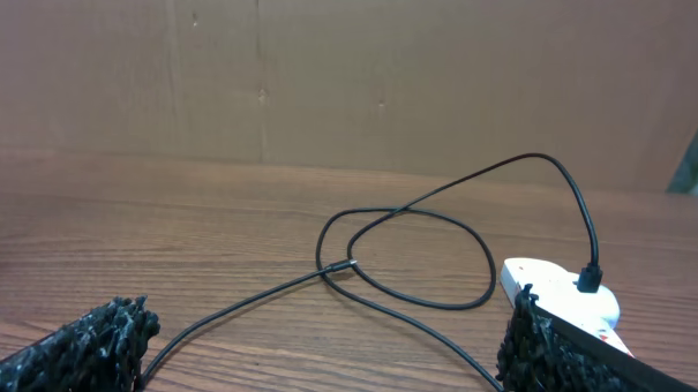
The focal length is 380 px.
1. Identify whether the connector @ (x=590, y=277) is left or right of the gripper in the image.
right
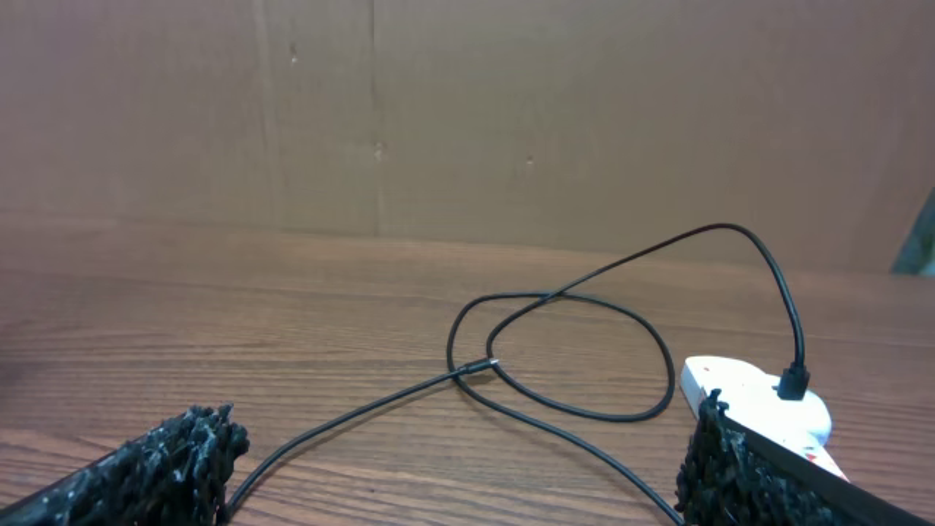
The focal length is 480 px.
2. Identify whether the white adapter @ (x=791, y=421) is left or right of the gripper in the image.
right
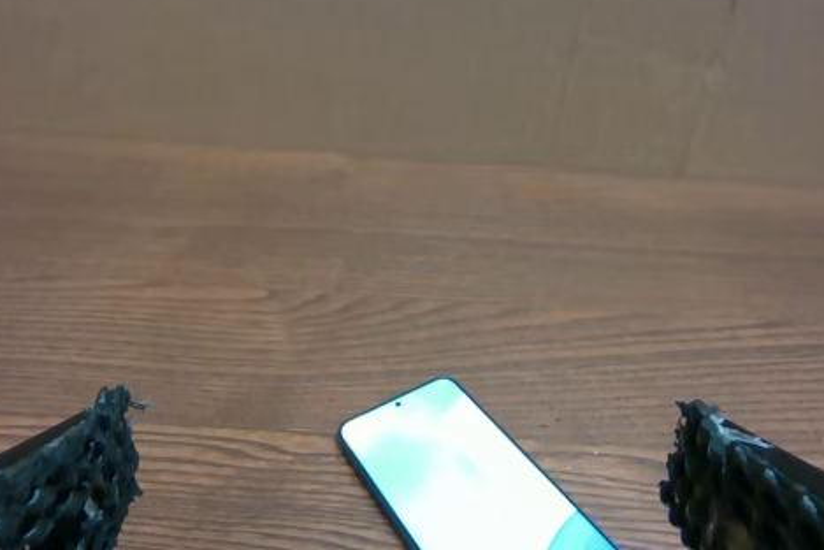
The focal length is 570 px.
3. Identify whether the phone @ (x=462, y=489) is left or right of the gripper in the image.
right
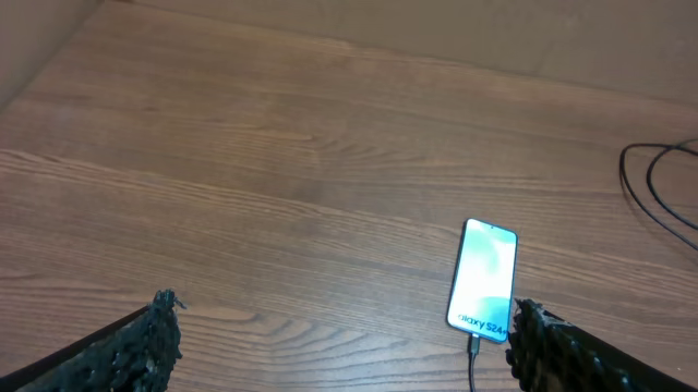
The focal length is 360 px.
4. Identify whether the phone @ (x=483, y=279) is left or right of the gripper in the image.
right
